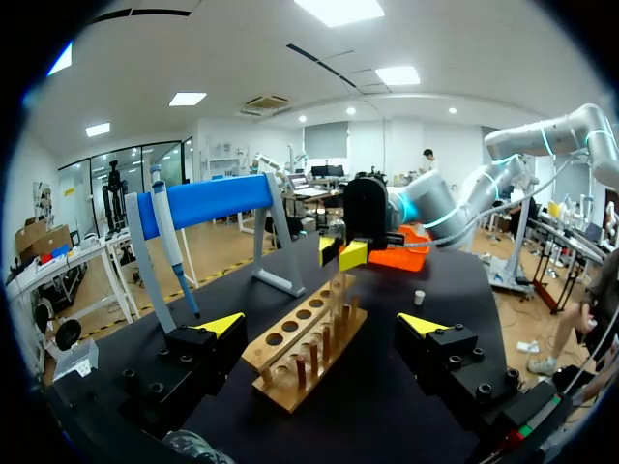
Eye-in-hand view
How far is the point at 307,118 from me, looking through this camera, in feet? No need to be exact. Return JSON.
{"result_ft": 16}
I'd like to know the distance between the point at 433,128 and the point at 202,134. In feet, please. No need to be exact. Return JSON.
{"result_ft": 18}
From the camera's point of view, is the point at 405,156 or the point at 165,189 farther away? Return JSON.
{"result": "point at 405,156"}
